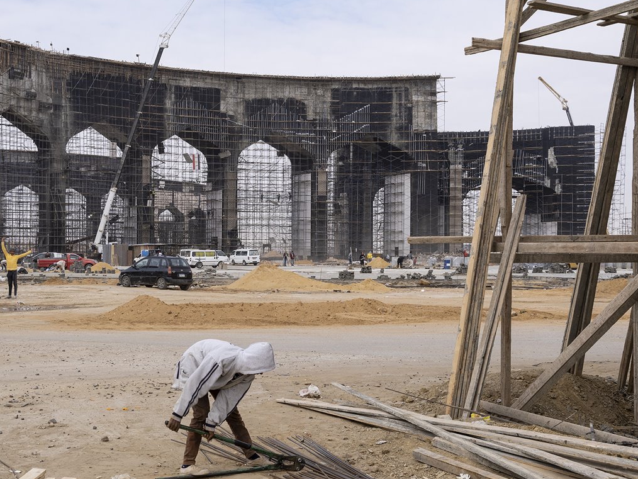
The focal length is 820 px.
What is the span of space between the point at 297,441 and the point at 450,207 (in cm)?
4958

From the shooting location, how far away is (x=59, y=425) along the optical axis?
7.70 metres

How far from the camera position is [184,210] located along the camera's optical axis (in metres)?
57.9

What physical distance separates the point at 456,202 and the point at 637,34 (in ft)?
155

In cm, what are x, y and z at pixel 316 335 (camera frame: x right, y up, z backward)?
(-6, -199, -1695)

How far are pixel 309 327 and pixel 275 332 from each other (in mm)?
1548

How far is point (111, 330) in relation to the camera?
670 inches

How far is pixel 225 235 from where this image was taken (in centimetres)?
5589

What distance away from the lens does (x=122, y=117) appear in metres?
51.4

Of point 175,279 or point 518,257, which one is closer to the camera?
point 518,257

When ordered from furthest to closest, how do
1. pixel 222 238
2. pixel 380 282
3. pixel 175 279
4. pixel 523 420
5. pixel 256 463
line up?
pixel 222 238 → pixel 380 282 → pixel 175 279 → pixel 523 420 → pixel 256 463

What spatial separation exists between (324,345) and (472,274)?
288 inches

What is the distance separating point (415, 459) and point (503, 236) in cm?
267

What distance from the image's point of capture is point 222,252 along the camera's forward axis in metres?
55.3

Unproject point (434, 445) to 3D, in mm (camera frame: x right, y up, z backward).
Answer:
(973, -1751, -7047)

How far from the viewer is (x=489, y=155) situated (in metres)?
8.12

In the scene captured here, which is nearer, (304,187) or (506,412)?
(506,412)

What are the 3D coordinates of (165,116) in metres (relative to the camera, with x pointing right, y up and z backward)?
(-10.08, 8.06, -53.05)

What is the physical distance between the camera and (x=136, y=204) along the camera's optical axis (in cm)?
5255

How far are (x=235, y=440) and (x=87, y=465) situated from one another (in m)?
1.27

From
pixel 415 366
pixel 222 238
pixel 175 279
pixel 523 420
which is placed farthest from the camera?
pixel 222 238

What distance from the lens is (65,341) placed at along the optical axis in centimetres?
1470

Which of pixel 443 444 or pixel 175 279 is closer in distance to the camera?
pixel 443 444
